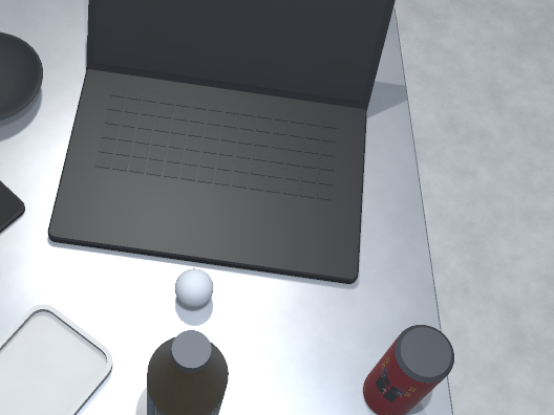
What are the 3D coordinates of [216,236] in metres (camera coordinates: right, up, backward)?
(-0.064, -0.031, -0.927)

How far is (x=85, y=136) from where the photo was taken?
3.155ft

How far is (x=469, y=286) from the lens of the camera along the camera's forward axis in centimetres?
172.0

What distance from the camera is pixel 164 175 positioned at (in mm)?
951

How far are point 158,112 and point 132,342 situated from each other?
0.888ft

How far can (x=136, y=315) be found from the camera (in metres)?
0.886

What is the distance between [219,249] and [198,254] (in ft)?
0.075

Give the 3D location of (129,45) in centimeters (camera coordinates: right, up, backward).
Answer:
(-16.8, 18.5, -98.5)

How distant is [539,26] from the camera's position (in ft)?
6.739

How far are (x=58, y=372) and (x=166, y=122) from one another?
30.7 cm

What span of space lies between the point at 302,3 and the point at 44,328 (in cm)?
44.1

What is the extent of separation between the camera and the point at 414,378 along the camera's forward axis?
75.8cm

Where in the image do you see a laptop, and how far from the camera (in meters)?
[227, 111], 1.000 meters

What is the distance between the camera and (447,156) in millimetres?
1854

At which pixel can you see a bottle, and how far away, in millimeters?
(185, 391), 681 millimeters

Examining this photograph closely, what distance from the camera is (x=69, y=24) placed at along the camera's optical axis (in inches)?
41.12
